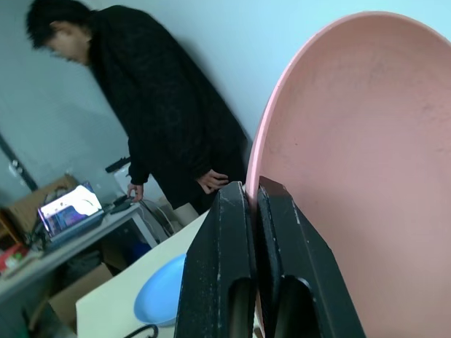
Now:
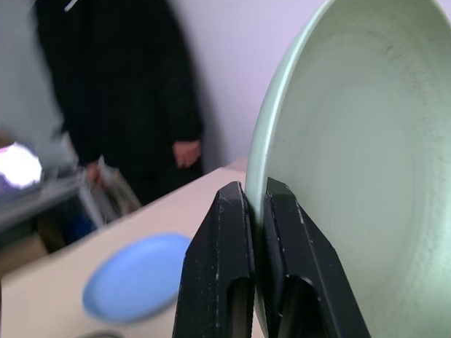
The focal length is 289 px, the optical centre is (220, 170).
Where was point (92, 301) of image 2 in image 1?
[142, 308]
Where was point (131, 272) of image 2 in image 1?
[173, 283]
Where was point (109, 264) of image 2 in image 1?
[155, 277]
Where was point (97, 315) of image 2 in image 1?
[146, 319]
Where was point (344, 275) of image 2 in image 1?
on the gripper
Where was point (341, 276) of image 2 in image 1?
on the gripper
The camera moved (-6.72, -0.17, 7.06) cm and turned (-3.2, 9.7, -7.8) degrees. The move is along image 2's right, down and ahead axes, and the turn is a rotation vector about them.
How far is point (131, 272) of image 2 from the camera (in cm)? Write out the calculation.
Match in image 1: (173, 283)
Lens distortion: small
With the camera's turn undone = (173, 283) rotated by (3.2, -9.7, 7.8) degrees = (108, 259)
Shift in x = 108 - 131 = -23 px
Pixels from centre = 108 - 220 = -112 px
Depth = (focal length * move right - pixels from centre * move ahead) / shift = (289 * (-6.72) - (-112) * 7.06) / (-23) = (-1942.08 - (-790.72)) / (-23) = -1151.36 / (-23) = 50.1 cm
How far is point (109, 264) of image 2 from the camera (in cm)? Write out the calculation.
Match in image 1: (155, 277)
Lens distortion: small
With the camera's turn undone = (155, 277) rotated by (3.2, -9.7, 7.8) degrees = (89, 251)
Shift in x = 89 - 109 = -20 px
Pixels from centre = 89 - 220 = -131 px
Depth = (focal length * move right - pixels from centre * move ahead) / shift = (289 * (-6.72) - (-131) * 7.06) / (-20) = (-1942.08 - (-924.86)) / (-20) = -1017.22 / (-20) = 50.9 cm
